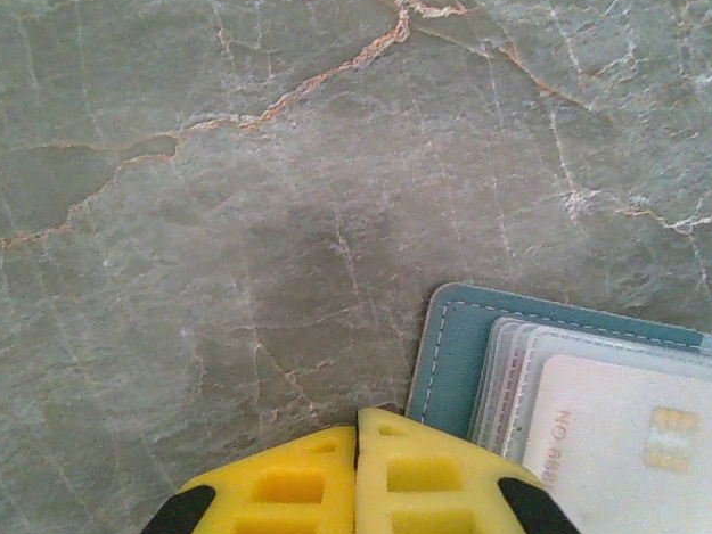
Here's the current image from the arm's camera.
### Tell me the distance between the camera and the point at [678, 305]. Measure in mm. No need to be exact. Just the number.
99

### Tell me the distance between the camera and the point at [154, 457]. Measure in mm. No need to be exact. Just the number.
90

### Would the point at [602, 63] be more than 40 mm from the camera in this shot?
Yep.

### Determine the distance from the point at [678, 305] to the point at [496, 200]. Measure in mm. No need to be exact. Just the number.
48

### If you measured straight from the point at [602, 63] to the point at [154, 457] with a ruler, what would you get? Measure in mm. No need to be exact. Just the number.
125

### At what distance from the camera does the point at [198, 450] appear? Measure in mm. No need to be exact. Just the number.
91

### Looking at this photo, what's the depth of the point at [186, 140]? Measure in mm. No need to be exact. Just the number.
89

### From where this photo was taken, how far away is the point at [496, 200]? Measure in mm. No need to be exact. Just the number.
95

